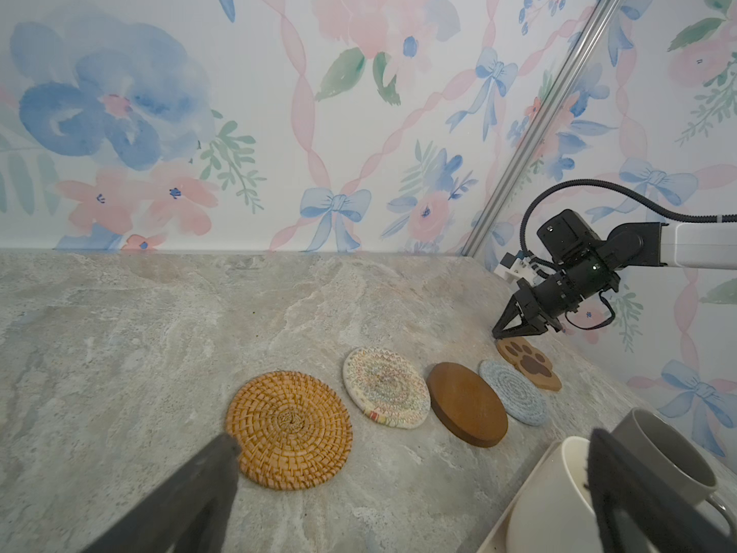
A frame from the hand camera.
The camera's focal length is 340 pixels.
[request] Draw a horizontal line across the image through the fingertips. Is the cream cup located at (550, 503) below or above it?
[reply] Below.
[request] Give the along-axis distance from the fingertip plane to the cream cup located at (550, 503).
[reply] 3.3 inches.
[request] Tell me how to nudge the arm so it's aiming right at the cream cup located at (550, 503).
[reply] Right 4.2 inches; down 6.8 inches.
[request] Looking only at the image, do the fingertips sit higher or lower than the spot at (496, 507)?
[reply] Higher.
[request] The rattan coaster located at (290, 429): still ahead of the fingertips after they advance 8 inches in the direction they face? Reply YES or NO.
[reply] NO.
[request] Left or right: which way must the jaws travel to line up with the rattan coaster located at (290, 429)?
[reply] Left.
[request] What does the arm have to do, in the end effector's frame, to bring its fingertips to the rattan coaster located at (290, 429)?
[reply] Left 3.7 inches; down 6.4 inches; forward 5.4 inches.
